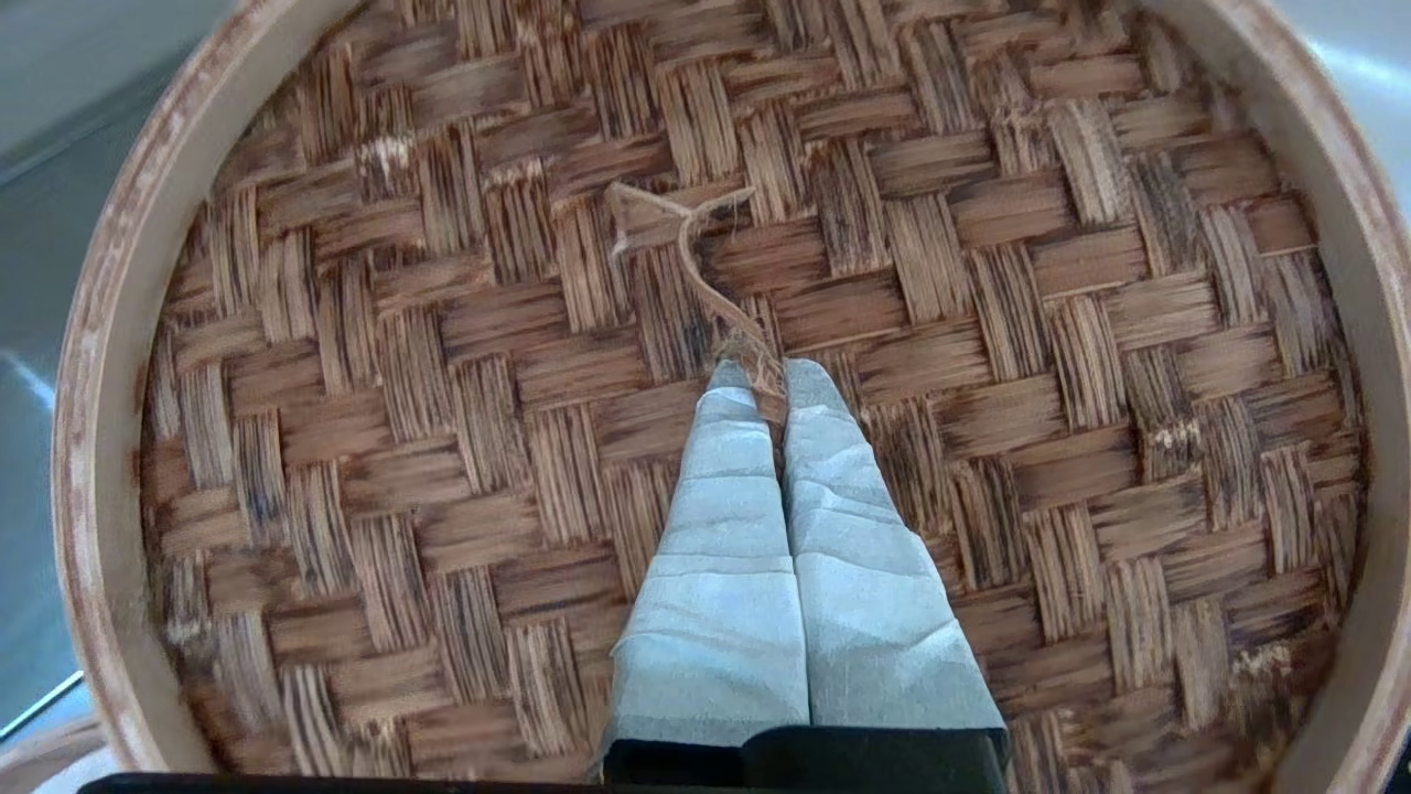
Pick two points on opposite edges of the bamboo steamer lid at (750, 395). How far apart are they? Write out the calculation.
Actual size ≈ 26.2 cm
Edge pixels: (146, 395), (1359, 395)
Size in the image = 1359 - 146 = 1213 px
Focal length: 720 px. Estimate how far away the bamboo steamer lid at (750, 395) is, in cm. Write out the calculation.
Distance = focal length × actual size / size in the image = 720 × 26.2 / 1213 = 15.6 cm
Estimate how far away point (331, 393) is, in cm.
15.5
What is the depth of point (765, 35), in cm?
15.8
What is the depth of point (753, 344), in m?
0.15
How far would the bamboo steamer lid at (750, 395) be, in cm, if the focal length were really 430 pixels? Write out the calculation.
Distance = focal length × actual size / size in the image = 430 × 26.2 / 1213 = 9.3 cm
